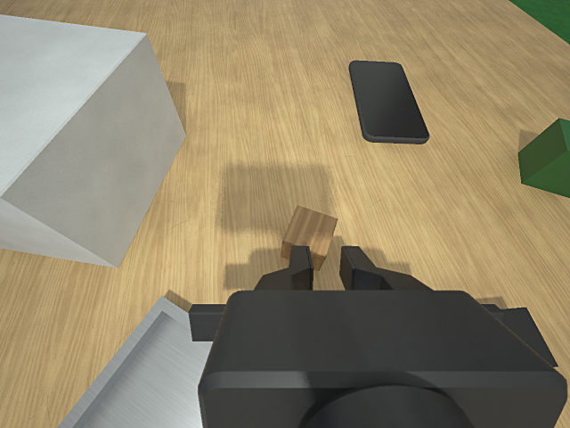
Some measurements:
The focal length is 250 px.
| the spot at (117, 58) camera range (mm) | 159 |
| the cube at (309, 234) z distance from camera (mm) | 172 |
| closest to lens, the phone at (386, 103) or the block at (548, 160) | block |
